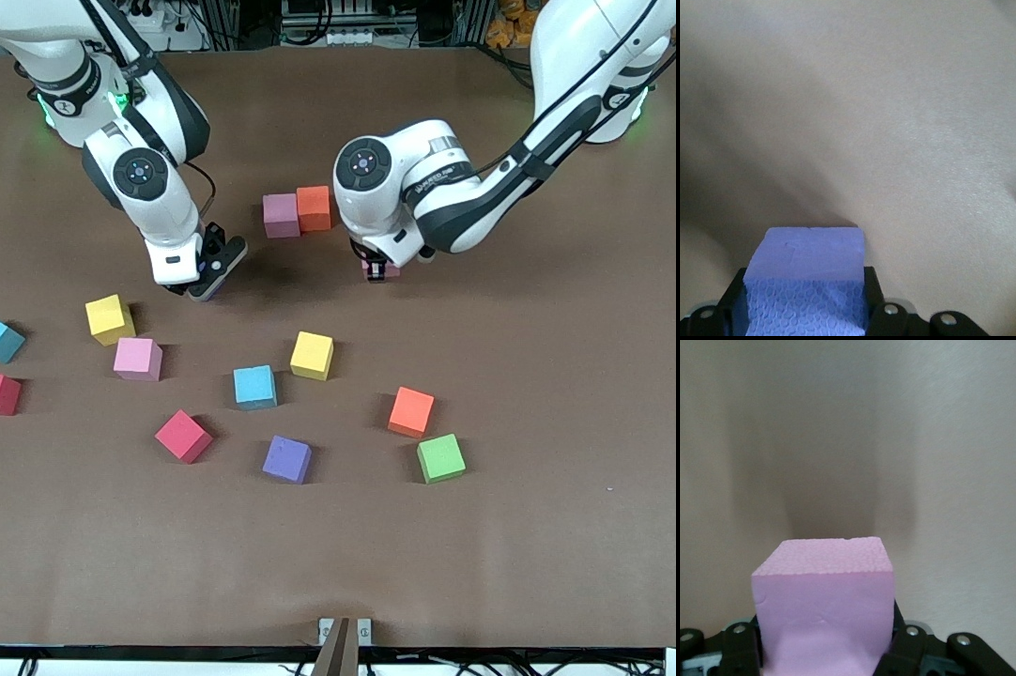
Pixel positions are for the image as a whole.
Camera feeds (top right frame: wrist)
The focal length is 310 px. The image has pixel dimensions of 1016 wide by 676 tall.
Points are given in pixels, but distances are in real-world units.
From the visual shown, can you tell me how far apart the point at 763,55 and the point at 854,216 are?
0.361ft

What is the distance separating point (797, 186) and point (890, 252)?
7.2 cm

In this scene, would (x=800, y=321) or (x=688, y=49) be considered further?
(x=688, y=49)

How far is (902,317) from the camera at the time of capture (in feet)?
0.36

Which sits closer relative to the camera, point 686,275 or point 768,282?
point 768,282

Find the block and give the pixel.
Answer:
(803, 299)

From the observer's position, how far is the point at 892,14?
17.4cm

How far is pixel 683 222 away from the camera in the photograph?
0.625ft

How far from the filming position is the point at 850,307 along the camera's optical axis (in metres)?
0.13

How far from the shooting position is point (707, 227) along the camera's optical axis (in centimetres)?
19.1

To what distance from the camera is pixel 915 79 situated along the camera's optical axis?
0.18m

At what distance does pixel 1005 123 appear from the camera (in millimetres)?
186

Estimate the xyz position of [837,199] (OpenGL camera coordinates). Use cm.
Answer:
(-0.7, -1.9, -19.1)

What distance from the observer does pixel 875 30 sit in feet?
0.57

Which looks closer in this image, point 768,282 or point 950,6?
point 768,282

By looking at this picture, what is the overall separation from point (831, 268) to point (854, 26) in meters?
0.13

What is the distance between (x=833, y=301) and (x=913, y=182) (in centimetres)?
8.8

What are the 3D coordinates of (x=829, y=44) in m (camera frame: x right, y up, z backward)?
(-0.011, 0.070, -0.176)
